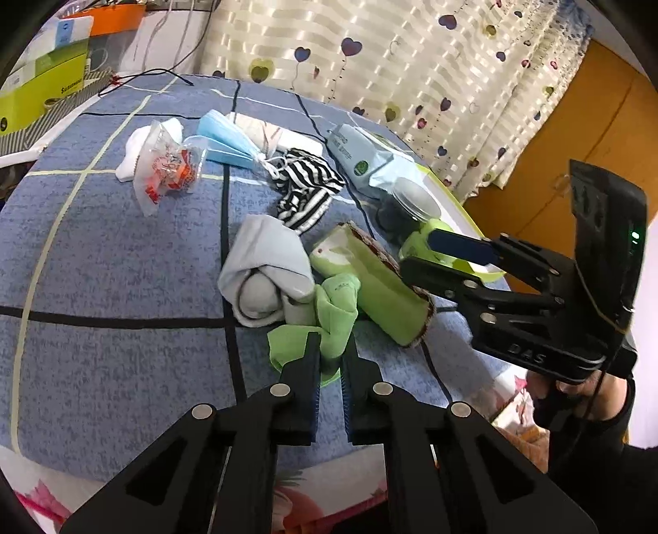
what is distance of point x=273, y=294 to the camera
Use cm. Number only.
14.5
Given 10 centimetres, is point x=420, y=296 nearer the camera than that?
No.
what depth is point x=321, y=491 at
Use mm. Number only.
110
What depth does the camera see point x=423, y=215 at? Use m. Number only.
0.260
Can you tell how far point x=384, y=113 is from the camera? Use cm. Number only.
75.4
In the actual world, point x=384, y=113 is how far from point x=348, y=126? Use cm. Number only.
55.4
